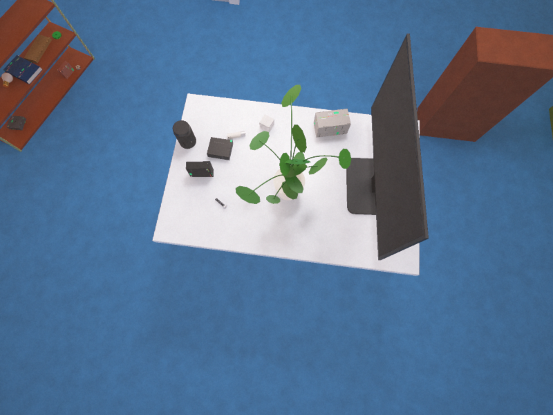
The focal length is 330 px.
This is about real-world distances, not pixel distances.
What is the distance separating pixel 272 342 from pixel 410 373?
717 mm

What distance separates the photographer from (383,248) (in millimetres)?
1029

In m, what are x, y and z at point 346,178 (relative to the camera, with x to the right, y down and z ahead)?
(0.259, -0.109, 1.234)

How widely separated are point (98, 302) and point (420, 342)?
1.720 metres

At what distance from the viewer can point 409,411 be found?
1.653 m

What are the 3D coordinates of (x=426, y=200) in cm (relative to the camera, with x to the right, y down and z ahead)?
(88.4, -3.9, 197.3)

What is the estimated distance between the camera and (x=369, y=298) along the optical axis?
180.8 cm

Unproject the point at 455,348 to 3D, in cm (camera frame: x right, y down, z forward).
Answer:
(93.1, 73.3, 173.9)

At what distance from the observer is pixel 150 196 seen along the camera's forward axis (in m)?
1.966

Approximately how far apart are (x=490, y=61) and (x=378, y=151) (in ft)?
2.709

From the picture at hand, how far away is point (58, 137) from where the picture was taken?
2073 mm

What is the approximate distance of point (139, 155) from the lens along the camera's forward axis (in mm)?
2043

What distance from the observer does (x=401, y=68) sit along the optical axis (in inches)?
36.97

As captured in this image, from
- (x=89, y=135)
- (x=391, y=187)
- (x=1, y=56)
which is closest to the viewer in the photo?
(x=391, y=187)

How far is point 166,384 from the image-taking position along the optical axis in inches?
66.09

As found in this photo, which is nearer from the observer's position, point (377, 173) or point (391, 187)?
point (391, 187)

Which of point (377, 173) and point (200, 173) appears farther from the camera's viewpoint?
point (200, 173)

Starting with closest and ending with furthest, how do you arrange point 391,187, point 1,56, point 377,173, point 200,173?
point 391,187 → point 377,173 → point 200,173 → point 1,56

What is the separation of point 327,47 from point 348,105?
1.545ft

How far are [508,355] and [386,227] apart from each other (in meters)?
1.335

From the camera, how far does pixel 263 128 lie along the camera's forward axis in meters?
1.281

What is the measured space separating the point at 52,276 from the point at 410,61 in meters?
1.994
